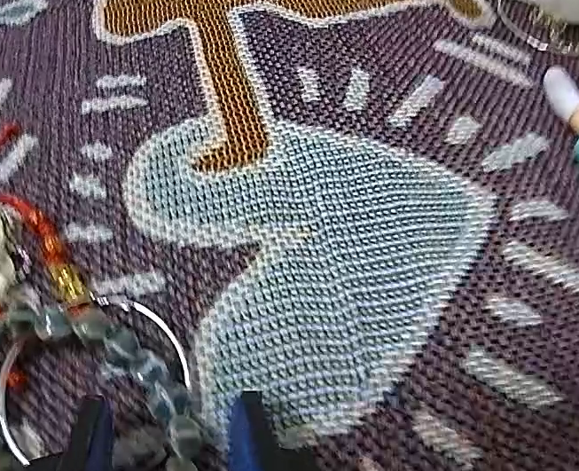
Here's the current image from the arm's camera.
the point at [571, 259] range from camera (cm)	15.0
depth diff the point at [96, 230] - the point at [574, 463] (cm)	4.4
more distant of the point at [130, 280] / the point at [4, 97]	point at [4, 97]
